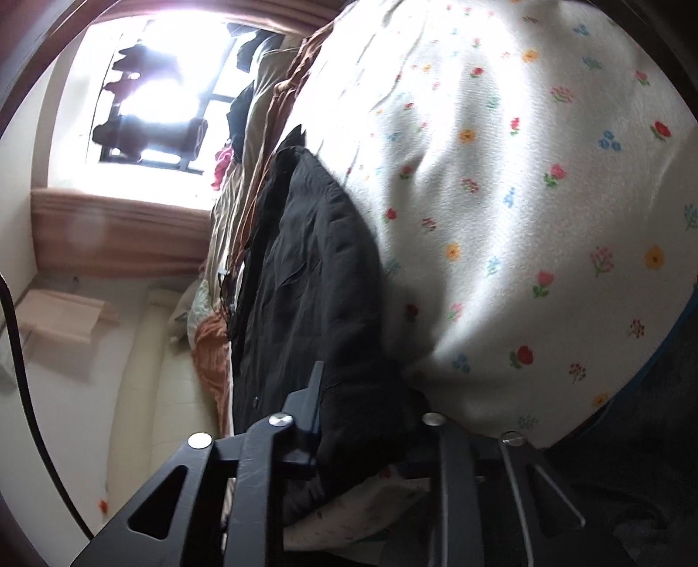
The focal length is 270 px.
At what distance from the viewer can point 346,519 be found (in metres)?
0.122

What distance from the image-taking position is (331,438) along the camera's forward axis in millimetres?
75

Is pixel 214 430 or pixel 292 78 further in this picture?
pixel 214 430

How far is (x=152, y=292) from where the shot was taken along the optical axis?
5.481 feet

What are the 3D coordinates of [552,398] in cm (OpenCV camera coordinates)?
(5.9, 2.9, 6.0)

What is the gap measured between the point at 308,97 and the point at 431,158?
555mm

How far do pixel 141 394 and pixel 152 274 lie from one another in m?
0.932

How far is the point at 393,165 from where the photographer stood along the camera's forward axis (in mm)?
124

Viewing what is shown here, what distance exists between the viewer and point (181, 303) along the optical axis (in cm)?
148.3

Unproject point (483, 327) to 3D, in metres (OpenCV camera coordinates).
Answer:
(0.041, 0.008, 0.077)

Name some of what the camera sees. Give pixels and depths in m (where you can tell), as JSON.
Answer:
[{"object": "black cable", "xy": [22, 371]}, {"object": "flowered sheet", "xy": [523, 196], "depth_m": 0.063}]

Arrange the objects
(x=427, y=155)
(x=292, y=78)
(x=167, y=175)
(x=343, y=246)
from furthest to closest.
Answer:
(x=167, y=175), (x=292, y=78), (x=343, y=246), (x=427, y=155)

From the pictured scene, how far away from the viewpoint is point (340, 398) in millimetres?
87

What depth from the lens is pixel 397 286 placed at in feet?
0.367

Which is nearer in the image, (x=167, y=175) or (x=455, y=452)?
(x=455, y=452)

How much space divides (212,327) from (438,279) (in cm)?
124.1

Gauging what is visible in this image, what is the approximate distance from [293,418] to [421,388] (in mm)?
51

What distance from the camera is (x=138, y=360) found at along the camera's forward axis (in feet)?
4.103
